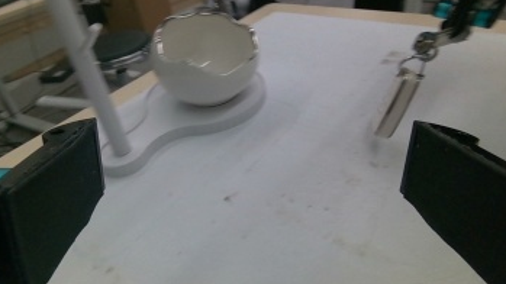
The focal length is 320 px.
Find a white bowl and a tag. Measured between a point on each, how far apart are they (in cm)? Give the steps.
White bowl: pixel (203, 48), depth: about 43.7 cm
Tag: pixel (396, 102), depth: about 29.2 cm
Difference across the image: about 20.4 cm
Depth difference = 43.7 - 29.2 = 14.5 cm
Straight-line distance = sqrt(difference across the image^2 + depth difference^2) = sqrt(20.4^2 + 14.5^2) = 25.0 cm
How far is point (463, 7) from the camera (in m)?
0.28
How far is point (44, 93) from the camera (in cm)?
200.2
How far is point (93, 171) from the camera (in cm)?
8.3
